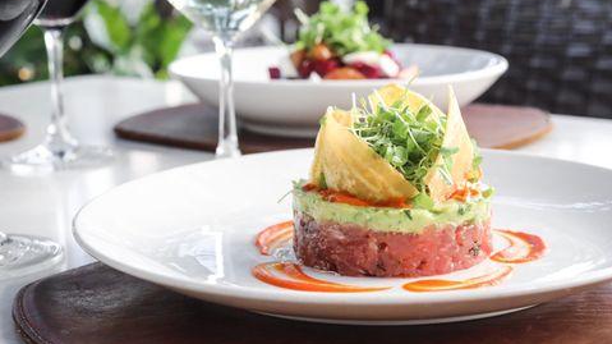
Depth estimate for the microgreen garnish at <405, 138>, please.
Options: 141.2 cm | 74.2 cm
74.2 cm
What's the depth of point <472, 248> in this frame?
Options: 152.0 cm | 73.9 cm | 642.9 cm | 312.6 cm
73.9 cm
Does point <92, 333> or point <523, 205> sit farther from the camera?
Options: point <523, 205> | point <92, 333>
point <523, 205>
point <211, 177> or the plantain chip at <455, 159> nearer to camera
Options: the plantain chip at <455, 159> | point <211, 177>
the plantain chip at <455, 159>
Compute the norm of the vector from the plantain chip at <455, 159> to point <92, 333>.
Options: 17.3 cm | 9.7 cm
17.3 cm
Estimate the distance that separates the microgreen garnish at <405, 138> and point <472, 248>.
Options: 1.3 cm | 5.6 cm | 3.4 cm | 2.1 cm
5.6 cm
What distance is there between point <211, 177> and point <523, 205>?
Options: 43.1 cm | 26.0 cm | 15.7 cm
15.7 cm
